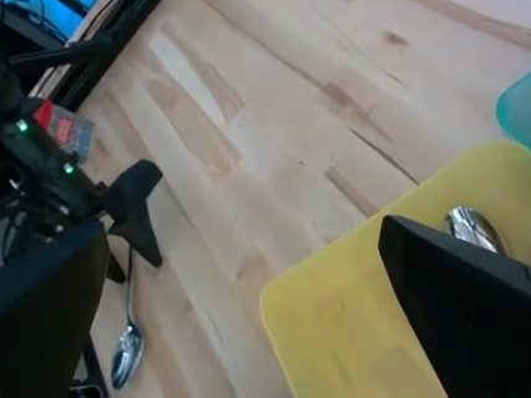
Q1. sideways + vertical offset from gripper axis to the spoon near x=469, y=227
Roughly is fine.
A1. right by 0.15 metres / down by 0.06 metres

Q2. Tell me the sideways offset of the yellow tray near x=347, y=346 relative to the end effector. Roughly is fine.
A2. right by 0.09 metres

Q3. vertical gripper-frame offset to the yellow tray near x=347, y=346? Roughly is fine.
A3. down by 0.17 metres

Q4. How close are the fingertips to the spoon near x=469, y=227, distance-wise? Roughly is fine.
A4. ~0.20 metres

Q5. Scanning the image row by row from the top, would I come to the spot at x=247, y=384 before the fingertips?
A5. no

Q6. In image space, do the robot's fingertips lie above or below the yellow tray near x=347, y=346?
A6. above

